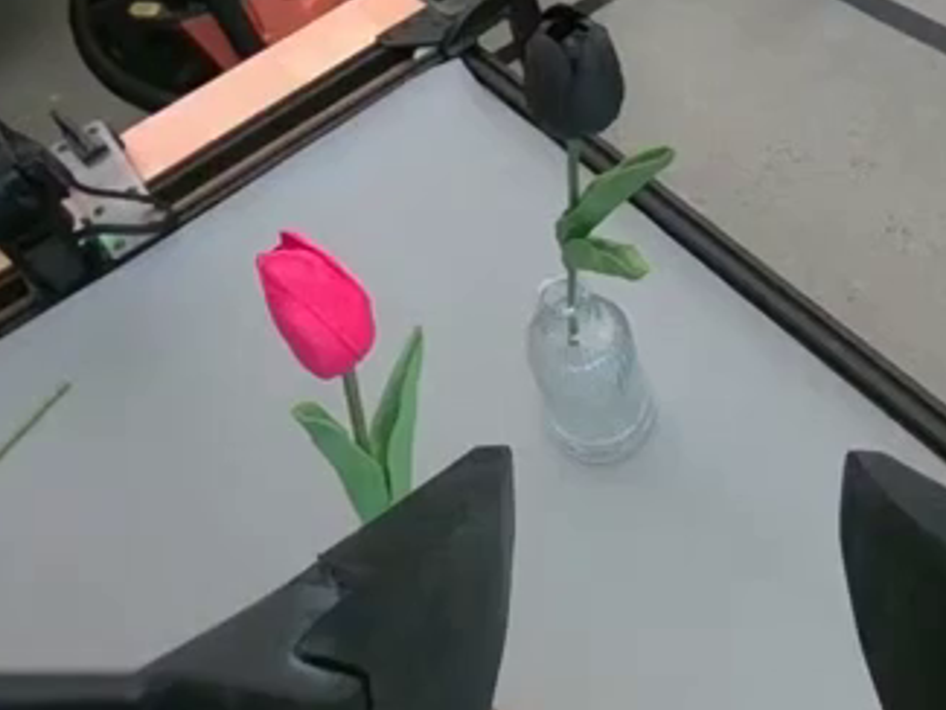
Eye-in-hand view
To shift a zoomed-in viewing window from the long leaf at <362, 475> over to the narrower leaf at <612, 187>, would the window move left or right?
right
If this camera image were flipped horizontally twice, which side of the long leaf at <362, 475> would the narrower leaf at <612, 187> be on: left or right?
right
